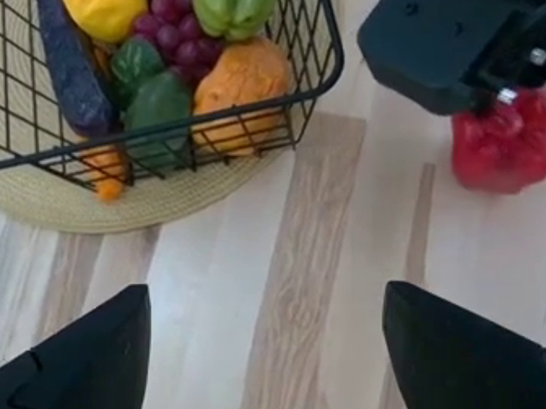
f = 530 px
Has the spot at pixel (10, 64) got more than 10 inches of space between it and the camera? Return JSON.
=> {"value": true}
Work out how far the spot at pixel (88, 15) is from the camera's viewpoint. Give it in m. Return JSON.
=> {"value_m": 0.370}
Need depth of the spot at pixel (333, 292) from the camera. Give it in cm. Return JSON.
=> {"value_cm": 37.1}
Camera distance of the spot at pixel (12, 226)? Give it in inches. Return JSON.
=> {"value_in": 16.0}
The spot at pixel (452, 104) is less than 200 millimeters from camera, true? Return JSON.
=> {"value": false}
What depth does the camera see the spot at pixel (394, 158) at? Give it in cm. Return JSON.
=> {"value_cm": 39.3}
